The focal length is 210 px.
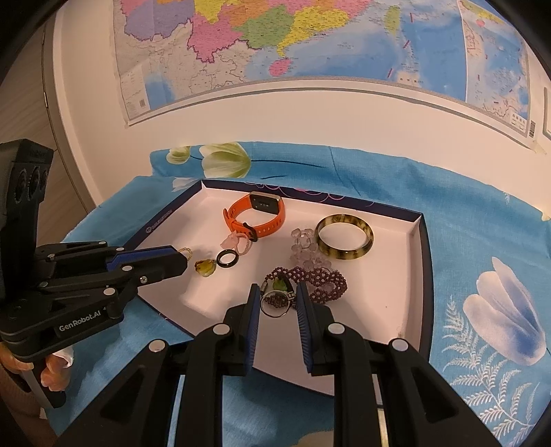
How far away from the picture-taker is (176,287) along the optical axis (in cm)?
18.7

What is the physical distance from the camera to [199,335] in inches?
2.87

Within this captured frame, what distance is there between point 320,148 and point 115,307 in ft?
1.04

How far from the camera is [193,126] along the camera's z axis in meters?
0.38

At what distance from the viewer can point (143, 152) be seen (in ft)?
1.65

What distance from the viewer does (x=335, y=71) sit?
0.710ft

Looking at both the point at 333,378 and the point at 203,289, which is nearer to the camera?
the point at 333,378

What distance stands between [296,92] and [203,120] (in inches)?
7.95

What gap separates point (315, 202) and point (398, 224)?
0.319ft

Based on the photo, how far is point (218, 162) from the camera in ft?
1.26

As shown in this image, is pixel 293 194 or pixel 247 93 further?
pixel 247 93

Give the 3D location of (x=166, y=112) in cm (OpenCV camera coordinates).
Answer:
(-25.2, -29.0, 37.5)

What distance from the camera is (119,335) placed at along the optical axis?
14.7 centimetres

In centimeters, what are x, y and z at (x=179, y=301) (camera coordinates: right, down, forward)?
(-8.9, 5.9, 17.6)

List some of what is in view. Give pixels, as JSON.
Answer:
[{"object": "ring", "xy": [274, 306]}]

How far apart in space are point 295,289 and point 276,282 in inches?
0.67

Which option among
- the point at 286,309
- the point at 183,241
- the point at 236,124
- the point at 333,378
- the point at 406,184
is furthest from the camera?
the point at 236,124

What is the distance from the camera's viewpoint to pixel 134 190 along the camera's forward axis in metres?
0.38
